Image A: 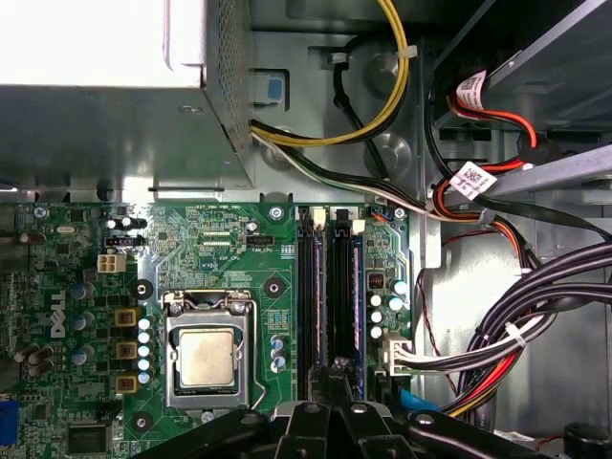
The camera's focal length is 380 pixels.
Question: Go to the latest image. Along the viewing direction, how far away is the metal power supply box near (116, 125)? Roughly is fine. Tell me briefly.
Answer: 105 mm from the camera.

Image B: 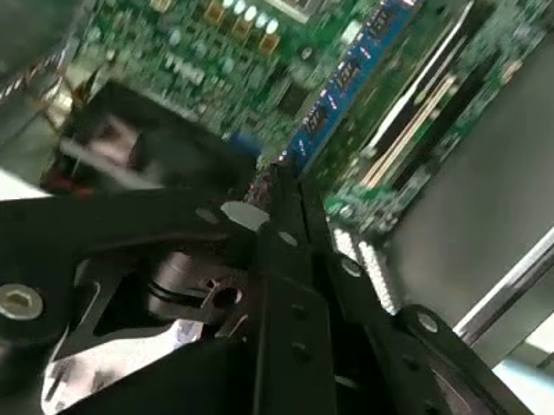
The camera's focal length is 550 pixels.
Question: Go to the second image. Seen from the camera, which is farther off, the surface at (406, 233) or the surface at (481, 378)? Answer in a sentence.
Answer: I think the surface at (406, 233).

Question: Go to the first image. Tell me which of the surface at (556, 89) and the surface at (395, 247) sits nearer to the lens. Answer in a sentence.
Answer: The nearer one is the surface at (556, 89).

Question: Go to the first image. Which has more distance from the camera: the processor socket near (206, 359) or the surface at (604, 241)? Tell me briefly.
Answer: The processor socket near (206, 359), I'd say.

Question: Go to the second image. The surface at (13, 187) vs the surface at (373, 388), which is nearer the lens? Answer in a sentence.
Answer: That's the surface at (373, 388).

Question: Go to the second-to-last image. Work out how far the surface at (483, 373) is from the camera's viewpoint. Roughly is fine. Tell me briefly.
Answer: 176 mm.

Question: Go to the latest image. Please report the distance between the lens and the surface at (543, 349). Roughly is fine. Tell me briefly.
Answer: Roughly 487 mm from the viewpoint.

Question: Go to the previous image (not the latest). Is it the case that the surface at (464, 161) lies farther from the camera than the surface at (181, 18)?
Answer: Yep.

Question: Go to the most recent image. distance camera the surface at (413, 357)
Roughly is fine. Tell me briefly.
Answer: Roughly 96 mm from the viewpoint.

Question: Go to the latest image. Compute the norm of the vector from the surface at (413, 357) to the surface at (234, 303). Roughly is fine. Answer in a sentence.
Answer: I'd say 38 mm.

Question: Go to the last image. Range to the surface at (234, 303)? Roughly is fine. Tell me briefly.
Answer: Approximately 114 mm.

